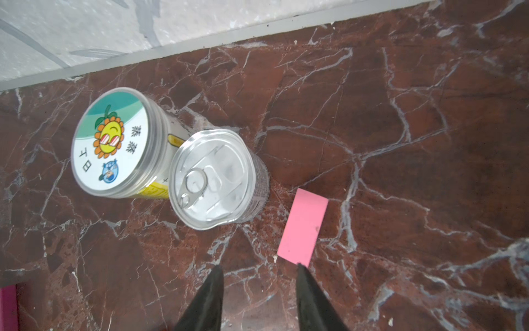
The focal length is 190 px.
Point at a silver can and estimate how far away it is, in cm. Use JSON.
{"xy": [213, 177], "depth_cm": 14.5}
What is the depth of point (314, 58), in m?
0.208
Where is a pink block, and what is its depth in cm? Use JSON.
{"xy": [302, 226], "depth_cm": 16.8}
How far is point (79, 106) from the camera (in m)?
0.294
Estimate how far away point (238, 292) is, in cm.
18.6
